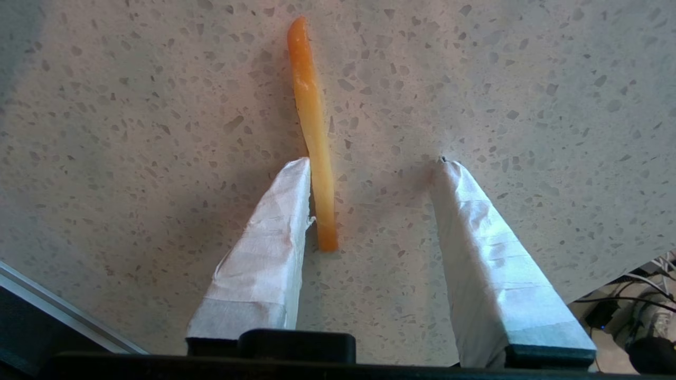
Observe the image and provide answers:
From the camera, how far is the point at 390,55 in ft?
0.370

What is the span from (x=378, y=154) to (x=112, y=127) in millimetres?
102

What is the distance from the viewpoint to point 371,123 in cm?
12.4

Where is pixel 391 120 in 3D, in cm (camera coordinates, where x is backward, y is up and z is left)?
(-12.3, 2.5, -1.8)

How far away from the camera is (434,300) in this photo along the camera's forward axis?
0.541 feet

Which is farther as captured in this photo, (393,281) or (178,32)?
(393,281)

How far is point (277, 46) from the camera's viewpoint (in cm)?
11.4

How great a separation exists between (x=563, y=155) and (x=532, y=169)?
0.038 feet

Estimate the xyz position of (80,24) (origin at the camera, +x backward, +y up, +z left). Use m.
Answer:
(-0.113, 0.055, 0.087)

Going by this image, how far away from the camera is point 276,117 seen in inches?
4.98

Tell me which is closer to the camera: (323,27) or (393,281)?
(323,27)

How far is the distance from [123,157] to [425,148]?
11.9 centimetres

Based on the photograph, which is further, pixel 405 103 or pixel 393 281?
pixel 393 281

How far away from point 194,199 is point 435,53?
0.362ft

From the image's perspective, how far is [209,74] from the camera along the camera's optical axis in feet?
0.391

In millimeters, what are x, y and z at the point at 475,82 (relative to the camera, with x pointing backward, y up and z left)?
(-115, 37, -46)

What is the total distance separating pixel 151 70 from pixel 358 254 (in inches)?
4.25

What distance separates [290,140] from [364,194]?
3.6cm

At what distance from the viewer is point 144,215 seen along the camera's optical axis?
0.150m

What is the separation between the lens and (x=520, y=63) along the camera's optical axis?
112 mm

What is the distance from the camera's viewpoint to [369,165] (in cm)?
13.2
